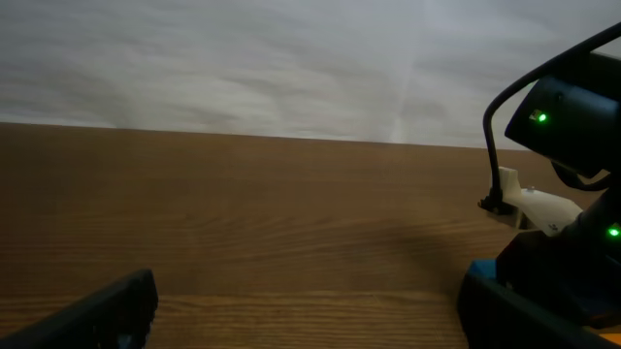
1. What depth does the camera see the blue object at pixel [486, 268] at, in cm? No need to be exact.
about 33 cm
